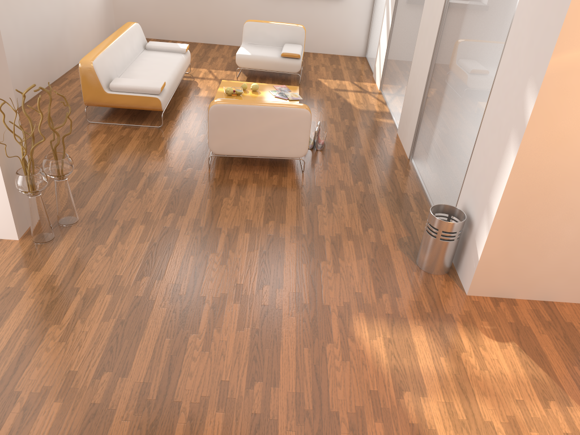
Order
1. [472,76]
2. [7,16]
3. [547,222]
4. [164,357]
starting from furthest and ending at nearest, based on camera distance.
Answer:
[7,16], [472,76], [547,222], [164,357]

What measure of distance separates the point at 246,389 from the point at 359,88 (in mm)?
5461

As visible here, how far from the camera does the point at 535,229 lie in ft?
10.4

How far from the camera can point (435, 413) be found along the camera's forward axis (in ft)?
8.58

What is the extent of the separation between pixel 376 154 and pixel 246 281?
251 cm

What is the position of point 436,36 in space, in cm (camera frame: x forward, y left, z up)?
(461, -134, 166)

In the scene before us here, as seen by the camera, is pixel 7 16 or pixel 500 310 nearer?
pixel 500 310

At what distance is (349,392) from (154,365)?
1058 millimetres

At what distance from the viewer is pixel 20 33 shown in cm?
548

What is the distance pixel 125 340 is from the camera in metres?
2.86

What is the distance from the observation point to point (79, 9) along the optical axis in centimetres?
698

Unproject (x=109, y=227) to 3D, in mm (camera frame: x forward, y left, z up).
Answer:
(3783, 1359, -75)

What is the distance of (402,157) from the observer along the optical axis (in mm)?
5285

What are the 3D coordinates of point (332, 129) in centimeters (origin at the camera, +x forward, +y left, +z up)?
(577, -49, 101)

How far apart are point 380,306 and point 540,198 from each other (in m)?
1.18

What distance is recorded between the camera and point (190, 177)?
4539mm

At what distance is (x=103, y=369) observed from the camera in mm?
2675

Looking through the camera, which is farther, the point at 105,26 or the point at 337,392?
the point at 105,26

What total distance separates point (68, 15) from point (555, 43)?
6.18 metres

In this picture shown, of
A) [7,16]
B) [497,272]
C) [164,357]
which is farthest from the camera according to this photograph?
[7,16]

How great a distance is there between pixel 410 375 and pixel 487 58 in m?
2.19

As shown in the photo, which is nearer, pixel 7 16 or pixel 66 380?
pixel 66 380

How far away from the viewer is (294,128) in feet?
14.8
